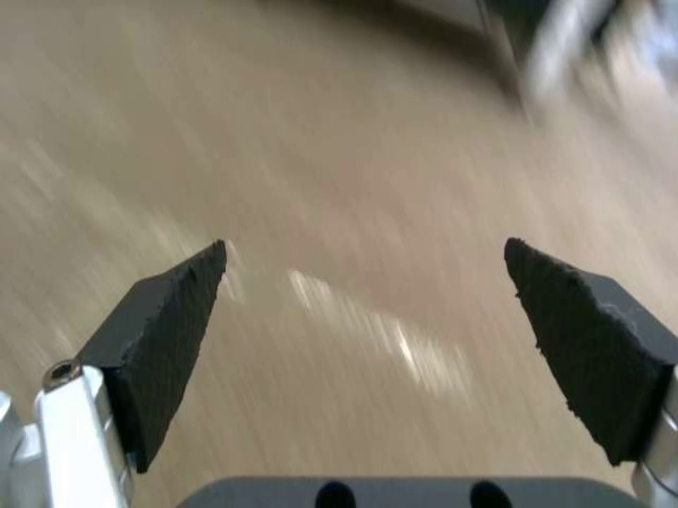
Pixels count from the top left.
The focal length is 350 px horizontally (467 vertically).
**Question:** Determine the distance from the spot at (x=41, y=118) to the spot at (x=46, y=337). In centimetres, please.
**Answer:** Approx. 29.1 centimetres

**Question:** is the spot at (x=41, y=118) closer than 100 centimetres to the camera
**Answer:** Yes

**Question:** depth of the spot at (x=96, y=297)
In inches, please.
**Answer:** Approx. 14.4 inches

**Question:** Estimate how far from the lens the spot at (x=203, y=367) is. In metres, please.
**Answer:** Approx. 0.341 metres

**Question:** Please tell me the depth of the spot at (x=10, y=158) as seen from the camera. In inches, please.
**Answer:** Approx. 17.5 inches

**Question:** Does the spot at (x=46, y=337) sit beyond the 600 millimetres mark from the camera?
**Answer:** No

